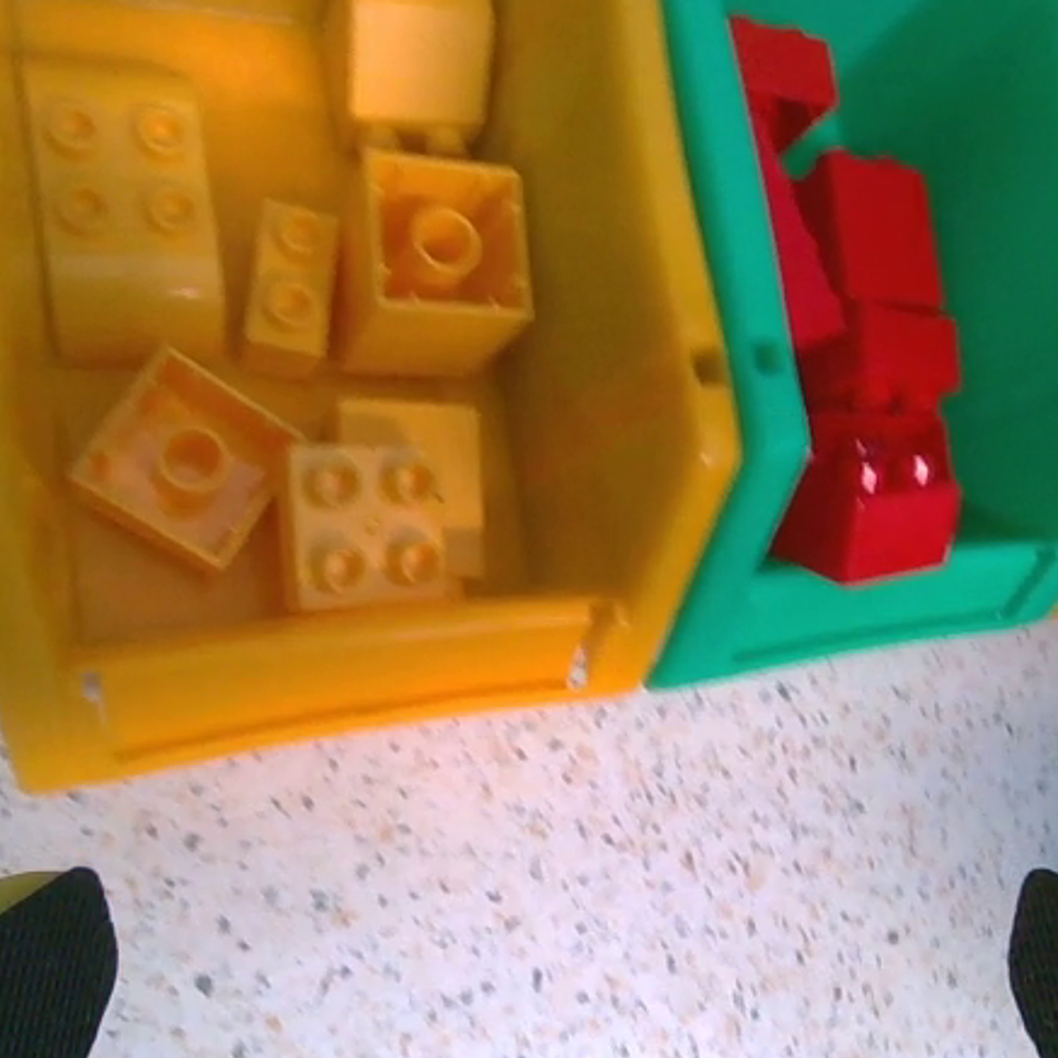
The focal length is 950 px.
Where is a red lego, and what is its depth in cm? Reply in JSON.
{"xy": [865, 207], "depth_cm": 24.0}
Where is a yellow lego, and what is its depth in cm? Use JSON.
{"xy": [127, 216], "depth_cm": 18.3}
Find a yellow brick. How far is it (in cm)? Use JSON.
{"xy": [444, 429], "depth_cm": 20.6}
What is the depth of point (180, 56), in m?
0.21
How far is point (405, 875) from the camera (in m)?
0.21
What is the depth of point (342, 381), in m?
0.21
